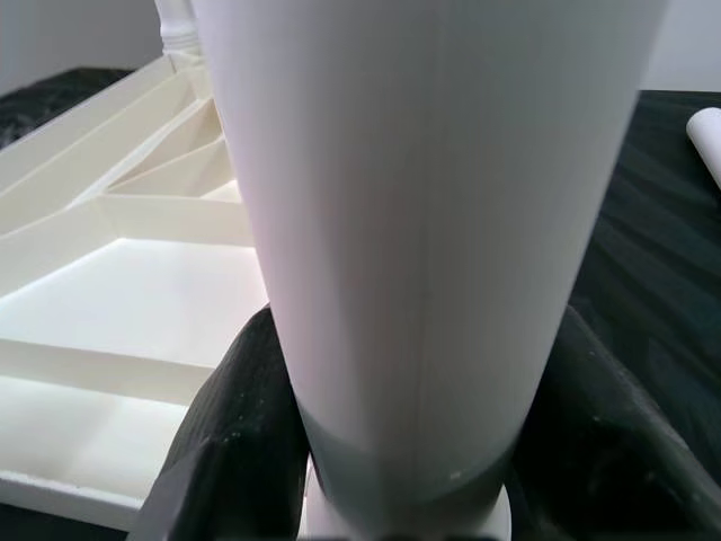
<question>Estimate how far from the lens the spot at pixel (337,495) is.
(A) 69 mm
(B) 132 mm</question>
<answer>A</answer>
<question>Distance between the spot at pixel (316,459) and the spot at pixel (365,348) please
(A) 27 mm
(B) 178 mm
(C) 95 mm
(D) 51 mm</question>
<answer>A</answer>
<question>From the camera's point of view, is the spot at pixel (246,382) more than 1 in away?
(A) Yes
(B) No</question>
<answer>A</answer>
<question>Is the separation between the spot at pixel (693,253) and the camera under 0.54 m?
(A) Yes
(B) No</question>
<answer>A</answer>
